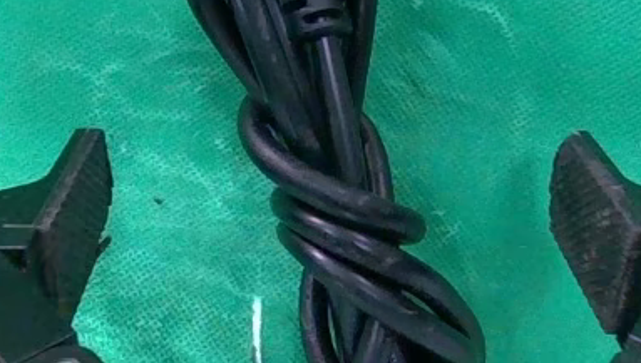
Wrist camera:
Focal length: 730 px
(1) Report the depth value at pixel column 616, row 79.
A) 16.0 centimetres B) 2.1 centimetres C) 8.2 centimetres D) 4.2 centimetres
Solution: A) 16.0 centimetres
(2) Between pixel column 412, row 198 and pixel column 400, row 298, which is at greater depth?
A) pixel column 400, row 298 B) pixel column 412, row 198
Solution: B) pixel column 412, row 198
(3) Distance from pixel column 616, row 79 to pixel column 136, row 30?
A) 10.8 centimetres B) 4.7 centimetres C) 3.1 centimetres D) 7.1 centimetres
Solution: A) 10.8 centimetres
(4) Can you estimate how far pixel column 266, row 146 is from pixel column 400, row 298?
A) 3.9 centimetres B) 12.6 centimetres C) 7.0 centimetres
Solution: A) 3.9 centimetres
